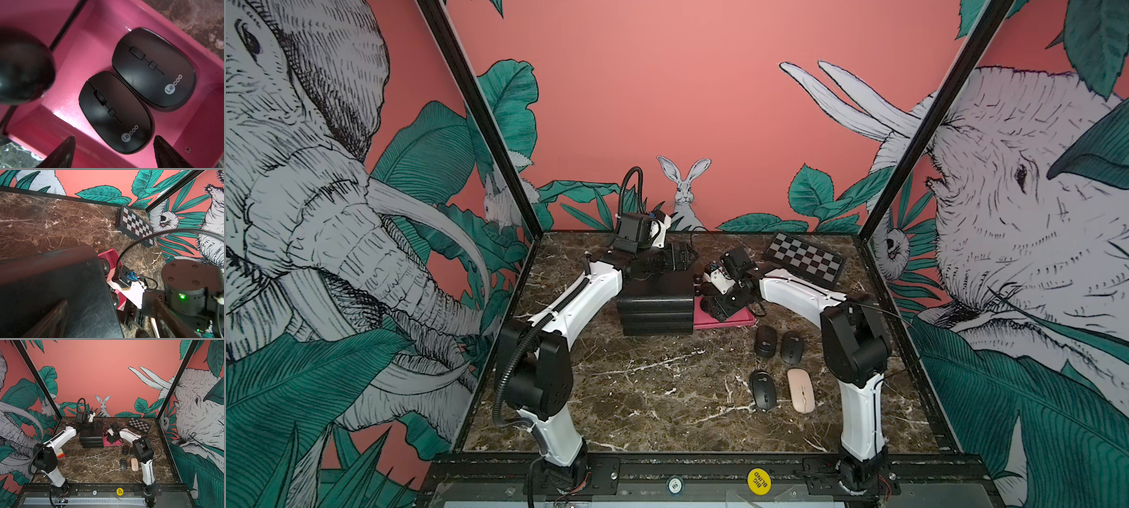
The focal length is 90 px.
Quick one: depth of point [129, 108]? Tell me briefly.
Depth: 96 millimetres.
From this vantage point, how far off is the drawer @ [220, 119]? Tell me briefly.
Approximately 96 millimetres.
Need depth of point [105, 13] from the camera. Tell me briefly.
Looks like 113 millimetres.
